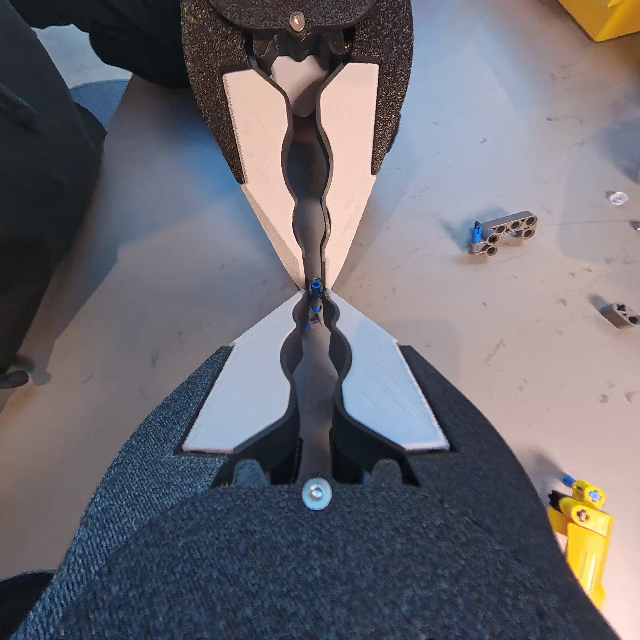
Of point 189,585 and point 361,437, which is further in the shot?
point 361,437

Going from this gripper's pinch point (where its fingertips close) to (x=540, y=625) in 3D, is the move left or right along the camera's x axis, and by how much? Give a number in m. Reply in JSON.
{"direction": "right", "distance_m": 0.031}

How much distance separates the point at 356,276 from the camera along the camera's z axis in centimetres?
17.5

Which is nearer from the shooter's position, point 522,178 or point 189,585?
point 189,585

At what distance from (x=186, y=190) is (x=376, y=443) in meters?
0.230

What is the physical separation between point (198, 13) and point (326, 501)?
0.167 m

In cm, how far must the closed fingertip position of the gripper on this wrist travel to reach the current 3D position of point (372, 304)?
3.6

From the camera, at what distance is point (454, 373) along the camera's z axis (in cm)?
15.0

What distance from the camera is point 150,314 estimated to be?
181 millimetres

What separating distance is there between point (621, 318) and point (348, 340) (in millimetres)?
157

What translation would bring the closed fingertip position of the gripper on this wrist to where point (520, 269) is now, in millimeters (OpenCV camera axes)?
(123, -16, 12)

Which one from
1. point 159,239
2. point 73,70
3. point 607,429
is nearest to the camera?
point 607,429

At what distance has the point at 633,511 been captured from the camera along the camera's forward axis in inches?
4.87

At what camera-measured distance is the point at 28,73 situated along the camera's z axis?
0.174 m

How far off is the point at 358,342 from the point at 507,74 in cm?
27.2

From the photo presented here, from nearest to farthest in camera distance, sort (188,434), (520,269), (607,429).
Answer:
1. (188,434)
2. (607,429)
3. (520,269)

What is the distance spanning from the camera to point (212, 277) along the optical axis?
0.609ft

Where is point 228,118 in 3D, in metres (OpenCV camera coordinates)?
(-0.040, -0.087, 0.116)

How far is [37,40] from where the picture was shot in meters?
0.188

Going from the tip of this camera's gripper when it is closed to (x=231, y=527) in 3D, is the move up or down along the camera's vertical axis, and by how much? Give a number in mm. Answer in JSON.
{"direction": "down", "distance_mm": 51}

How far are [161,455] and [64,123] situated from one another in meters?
0.260

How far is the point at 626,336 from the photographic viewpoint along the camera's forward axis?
147 millimetres

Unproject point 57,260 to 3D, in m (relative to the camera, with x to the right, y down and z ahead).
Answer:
(-0.194, -0.044, 0.198)

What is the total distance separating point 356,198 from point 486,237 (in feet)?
0.280

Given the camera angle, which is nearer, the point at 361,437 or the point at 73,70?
the point at 361,437

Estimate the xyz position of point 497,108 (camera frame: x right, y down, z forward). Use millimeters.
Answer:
(135, -161, 205)

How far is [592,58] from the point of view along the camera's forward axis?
0.210 m
